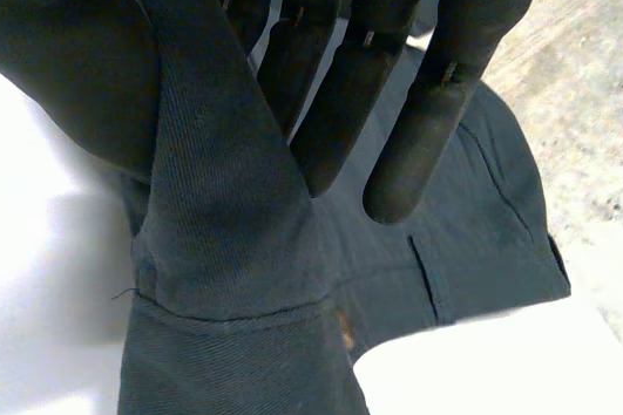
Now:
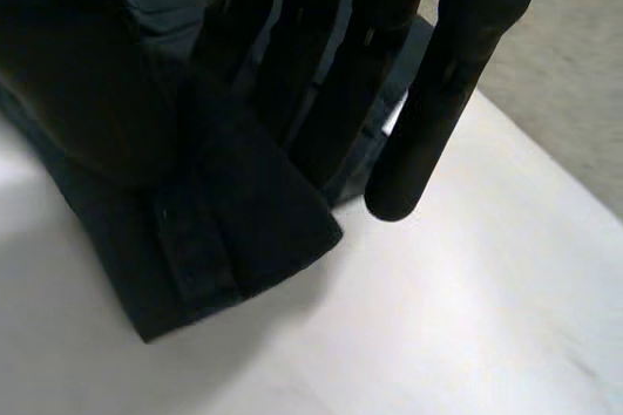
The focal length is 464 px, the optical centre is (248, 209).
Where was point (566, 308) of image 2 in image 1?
out of view
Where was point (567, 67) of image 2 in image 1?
out of view
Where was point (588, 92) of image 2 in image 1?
out of view
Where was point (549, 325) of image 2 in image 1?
out of view
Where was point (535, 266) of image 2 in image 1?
out of view
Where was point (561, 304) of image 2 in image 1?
out of view
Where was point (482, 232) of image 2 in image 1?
out of view
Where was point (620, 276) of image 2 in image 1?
out of view
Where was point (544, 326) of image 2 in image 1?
out of view
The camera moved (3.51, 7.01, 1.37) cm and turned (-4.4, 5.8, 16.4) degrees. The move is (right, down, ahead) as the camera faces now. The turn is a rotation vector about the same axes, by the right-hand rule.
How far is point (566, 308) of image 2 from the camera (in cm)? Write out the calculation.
Same point in image 1: out of view, so can't triangulate
Depth by eye ≈ 27.8 cm
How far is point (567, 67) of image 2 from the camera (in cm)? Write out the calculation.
Same point in image 1: out of view, so can't triangulate
Depth by eye ≈ 51.8 cm
